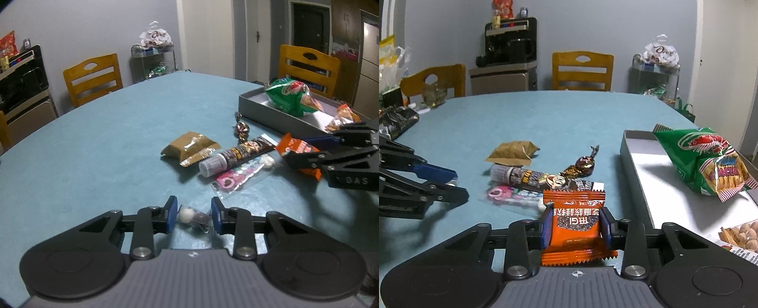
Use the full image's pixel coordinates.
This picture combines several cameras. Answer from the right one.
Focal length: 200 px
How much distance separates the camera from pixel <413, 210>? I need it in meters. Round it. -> Depth: 0.12 m.
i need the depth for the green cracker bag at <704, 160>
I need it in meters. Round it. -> 0.18 m, roughly.
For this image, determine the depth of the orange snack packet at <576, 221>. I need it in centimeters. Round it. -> Somewhere near 13 cm.
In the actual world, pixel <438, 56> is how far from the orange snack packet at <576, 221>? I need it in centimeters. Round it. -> Straight line: 171 cm.
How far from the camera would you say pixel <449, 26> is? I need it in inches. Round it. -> Roughly 47 in from the viewpoint.
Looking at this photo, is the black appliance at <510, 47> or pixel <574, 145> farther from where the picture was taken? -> Farther: the black appliance at <510, 47>
